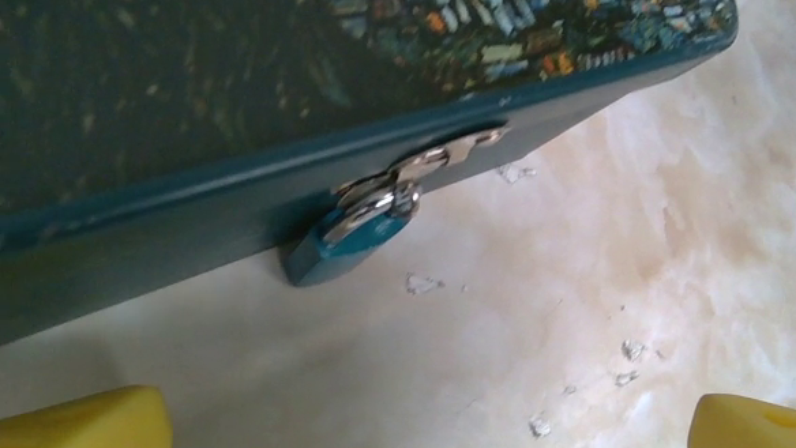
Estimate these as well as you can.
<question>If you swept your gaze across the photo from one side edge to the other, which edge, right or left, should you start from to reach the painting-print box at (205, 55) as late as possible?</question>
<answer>right</answer>
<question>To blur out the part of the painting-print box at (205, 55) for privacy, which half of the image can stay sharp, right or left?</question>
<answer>right</answer>
